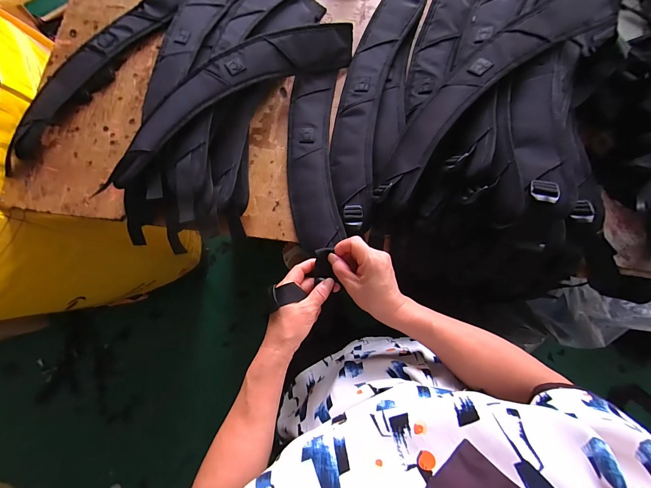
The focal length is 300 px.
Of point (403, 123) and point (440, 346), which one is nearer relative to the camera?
point (440, 346)

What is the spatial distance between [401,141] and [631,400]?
121.2 centimetres

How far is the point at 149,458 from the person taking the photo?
1.032 m

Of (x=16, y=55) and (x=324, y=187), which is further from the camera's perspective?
(x=16, y=55)

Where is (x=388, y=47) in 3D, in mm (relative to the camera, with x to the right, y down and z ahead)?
(108, -337, 511)

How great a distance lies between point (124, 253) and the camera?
0.769m

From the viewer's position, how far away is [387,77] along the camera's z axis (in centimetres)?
50.7

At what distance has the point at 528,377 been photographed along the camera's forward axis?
0.323 metres

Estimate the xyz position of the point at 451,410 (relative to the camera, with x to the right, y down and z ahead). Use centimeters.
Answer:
(10.2, 13.5, 24.2)

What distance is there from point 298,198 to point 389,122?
200mm

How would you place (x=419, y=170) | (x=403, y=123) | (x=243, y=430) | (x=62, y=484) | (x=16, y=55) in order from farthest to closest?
1. (x=62, y=484)
2. (x=16, y=55)
3. (x=403, y=123)
4. (x=419, y=170)
5. (x=243, y=430)

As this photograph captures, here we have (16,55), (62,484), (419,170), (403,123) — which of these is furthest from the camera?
(62,484)

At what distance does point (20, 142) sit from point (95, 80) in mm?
165

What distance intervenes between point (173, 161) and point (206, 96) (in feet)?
0.367

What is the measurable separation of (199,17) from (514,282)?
677mm

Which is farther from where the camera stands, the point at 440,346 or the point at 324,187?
the point at 324,187

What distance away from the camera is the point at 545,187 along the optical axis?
36.8cm

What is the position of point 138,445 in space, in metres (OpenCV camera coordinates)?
(-0.659, 0.712, 1.048)

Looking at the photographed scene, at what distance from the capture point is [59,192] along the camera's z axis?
50.0 cm

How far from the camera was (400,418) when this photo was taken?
250 millimetres

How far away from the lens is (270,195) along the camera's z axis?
0.493 metres

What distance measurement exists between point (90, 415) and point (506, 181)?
1.442 meters

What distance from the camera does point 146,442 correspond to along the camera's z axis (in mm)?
1046
